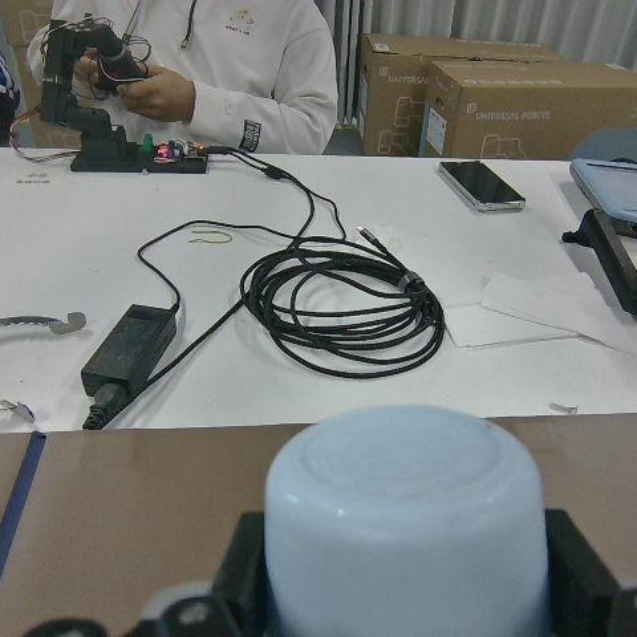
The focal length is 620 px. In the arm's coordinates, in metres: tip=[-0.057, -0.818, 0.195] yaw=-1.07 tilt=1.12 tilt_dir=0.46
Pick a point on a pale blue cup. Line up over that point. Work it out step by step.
Pale blue cup: pixel (406, 510)
Going straight down, the gripper lands at: (401, 540)
Gap right in the image ≈ -0.005 m
Gap up in the image ≈ -0.025 m (measured parallel to the ground, though from here the point appears above the landing spot)
Image right, in the arm's axes = (cos(yaw), sin(yaw)) = (cos(-1.07), sin(-1.07)) = (0.480, -0.877)
Image up, in the arm's axes = (-sin(yaw), cos(yaw)) = (0.877, 0.480)
Move = gap right × image right + gap up × image up = -0.005 × (0.480, -0.877) + (-0.025) × (0.877, 0.480) = (-0.024, -0.008) m
Target = tip + move = (-0.057, -0.818) + (-0.024, -0.008) = (-0.081, -0.826) m
Length of the move = √((-0.024)² + (-0.008)²) = 0.025 m
Already lined up (within 0.02 m)? 0.025 ≥ 0.02, so no
